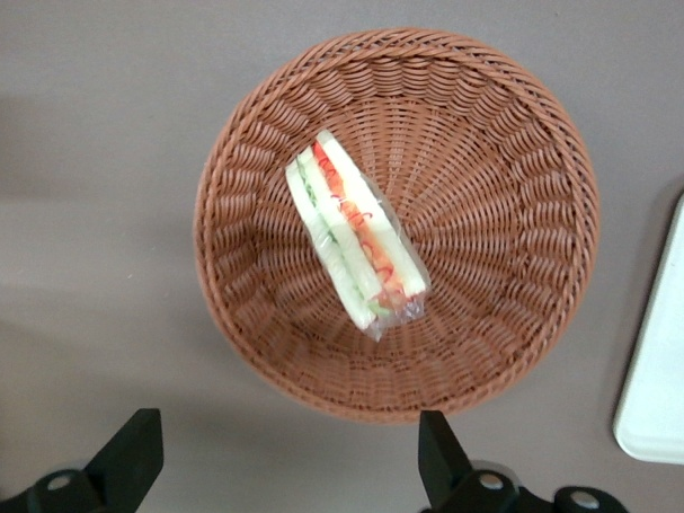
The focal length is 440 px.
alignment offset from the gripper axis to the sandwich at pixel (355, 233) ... Right 3.1cm, up 6.0cm
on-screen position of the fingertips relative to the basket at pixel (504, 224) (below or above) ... Below
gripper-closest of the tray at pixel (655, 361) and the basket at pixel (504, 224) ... The basket
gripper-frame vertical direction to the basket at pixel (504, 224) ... Up
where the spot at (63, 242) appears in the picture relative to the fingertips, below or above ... Above
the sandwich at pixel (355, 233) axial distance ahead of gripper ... 11.8cm
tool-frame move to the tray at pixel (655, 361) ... Right 30.7cm, down 6.0cm, forward 21.6cm
